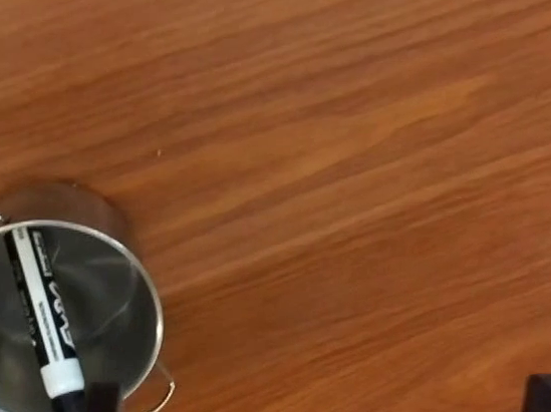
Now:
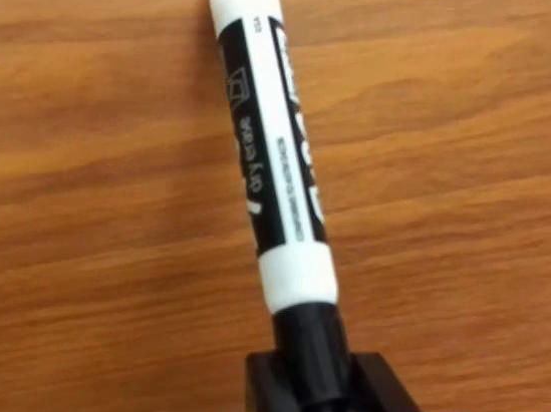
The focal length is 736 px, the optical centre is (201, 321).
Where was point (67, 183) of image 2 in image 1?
[232, 218]
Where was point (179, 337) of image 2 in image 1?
[304, 291]
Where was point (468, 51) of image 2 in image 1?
[455, 95]
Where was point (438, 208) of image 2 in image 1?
[449, 187]
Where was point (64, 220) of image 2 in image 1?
[232, 238]
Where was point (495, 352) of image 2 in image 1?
[495, 263]
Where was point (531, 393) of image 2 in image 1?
[521, 283]
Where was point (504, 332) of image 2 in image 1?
[499, 250]
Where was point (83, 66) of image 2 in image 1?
[234, 153]
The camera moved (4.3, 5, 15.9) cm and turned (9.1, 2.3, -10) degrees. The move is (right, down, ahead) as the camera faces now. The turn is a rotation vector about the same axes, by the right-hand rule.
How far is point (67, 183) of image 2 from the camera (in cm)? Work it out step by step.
In image 1: (232, 218)
Lens distortion: small
Without the rotation = (232, 218) rotated by (-9.1, -2.3, 10) degrees = (209, 339)
Disparity in y = 339 - 183 = 156 px
Pixels from centre = 339 - 321 = 18 px
Depth = (focal length * move down - pixels from centre * move ahead) / disparity = (736 * 5 - 18 * 15.9) / 156 = (3680 - 286.2) / 156 = 3393.8 / 156 = 21.8 cm
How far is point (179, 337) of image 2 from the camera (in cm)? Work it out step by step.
In image 1: (304, 291)
Lens distortion: small
Without the rotation = (304, 291) rotated by (-9.1, -2.3, 10) degrees = (268, 424)
Disparity in x = 268 - 179 = 89 px
Pixels from centre = 268 - 201 = 67 px
Depth = (focal length * move right - pixels from centre * move ahead) / disparity = (736 * 4.3 - 67 * 15.9) / 89 = (3164.8 - 1065.3) / 89 = 2099.5 / 89 = 23.6 cm
